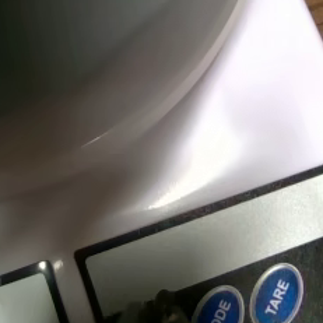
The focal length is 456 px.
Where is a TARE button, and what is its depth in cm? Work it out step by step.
Location: (276, 295)
Edges: (250, 298), (302, 298)
Apparent span = 302 - 250 = 52 px
True span ≈ 1.2 cm
Distance from the camera = focal length × true span / apparent span = 456 × 1.2 / 52 = 10.5 cm
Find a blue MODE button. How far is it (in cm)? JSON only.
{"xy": [216, 322], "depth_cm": 9.9}
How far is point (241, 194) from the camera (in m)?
0.10
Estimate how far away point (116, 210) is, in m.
0.10
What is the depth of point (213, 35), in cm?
11.2
